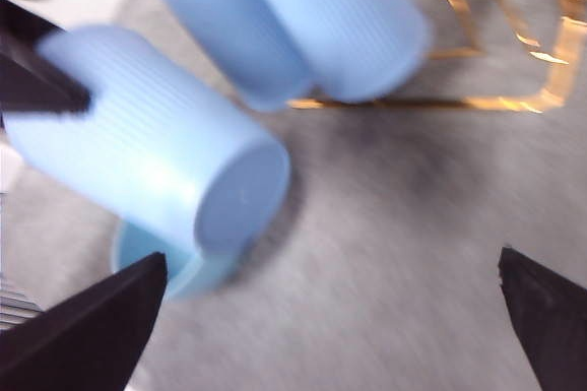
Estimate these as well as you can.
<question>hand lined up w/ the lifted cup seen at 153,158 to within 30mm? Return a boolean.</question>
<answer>False</answer>
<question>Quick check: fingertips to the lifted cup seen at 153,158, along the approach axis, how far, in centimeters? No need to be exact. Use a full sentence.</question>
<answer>Projected onto the approach axis, the distance from the fingertips to the lifted cup seen at 153,158 comes to 7cm.</answer>
